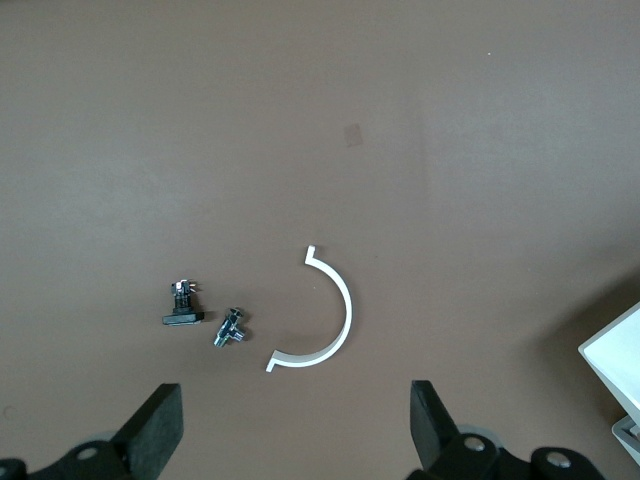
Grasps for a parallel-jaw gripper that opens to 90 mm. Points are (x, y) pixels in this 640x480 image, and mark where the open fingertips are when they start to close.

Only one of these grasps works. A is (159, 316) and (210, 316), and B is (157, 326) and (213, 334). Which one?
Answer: A

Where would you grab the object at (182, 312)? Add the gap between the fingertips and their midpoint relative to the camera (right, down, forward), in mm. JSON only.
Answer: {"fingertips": [[170, 277], [201, 329]], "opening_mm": 90, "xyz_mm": [-205, 89, 576]}

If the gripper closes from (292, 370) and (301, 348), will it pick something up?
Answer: Yes

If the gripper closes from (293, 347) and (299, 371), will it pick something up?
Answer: No

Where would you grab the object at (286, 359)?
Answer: [[335, 325], [354, 332]]

